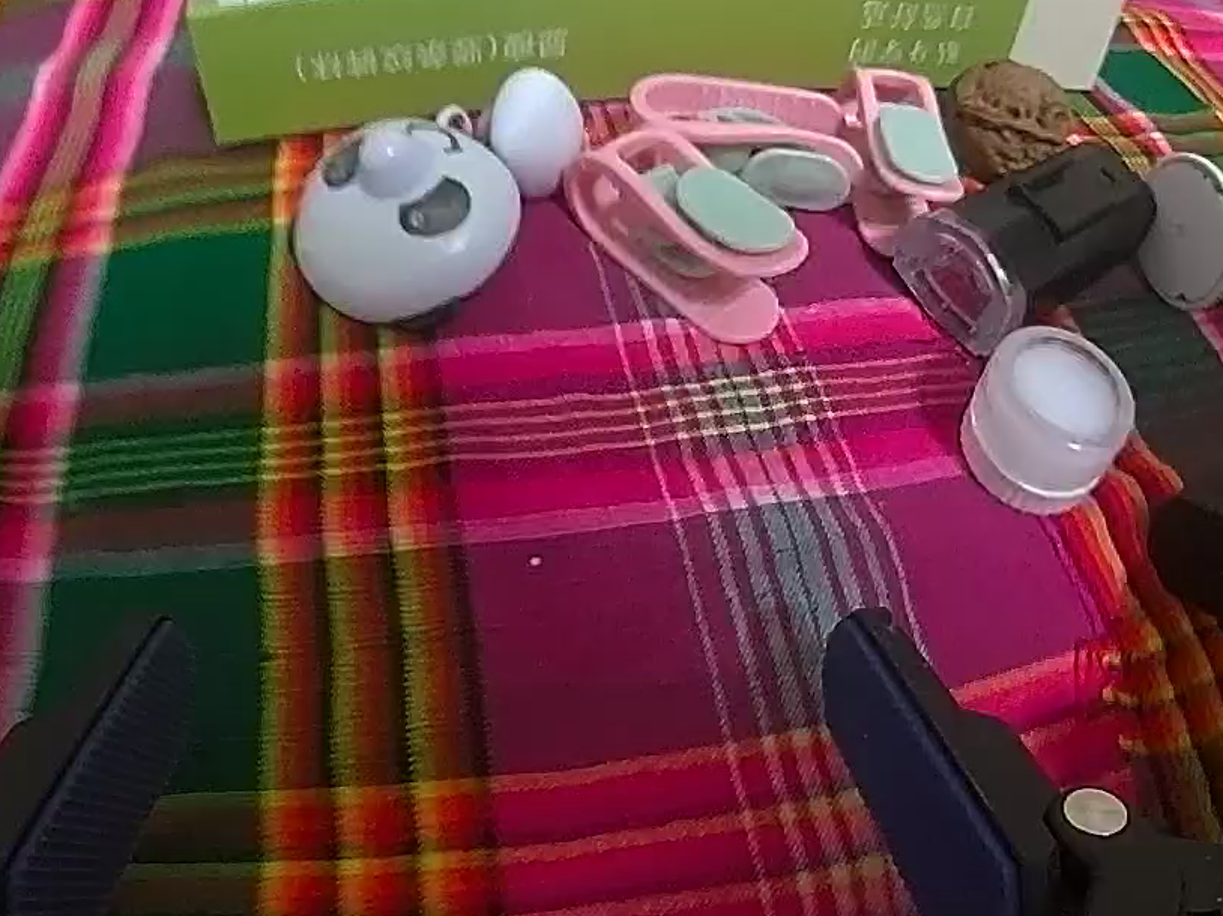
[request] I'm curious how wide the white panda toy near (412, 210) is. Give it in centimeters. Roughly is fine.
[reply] 4 cm
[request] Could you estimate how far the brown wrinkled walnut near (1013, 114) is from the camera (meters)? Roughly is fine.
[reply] 0.18 m
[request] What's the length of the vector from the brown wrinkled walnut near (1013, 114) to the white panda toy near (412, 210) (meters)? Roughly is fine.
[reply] 0.13 m
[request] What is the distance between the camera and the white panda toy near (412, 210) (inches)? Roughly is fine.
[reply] 6 in
